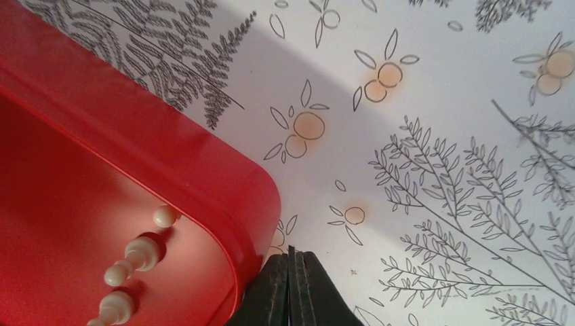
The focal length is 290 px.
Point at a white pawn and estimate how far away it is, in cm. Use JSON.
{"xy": [142, 249], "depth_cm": 13.2}
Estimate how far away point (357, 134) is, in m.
0.12
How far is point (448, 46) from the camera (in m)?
0.11
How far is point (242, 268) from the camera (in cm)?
7.9
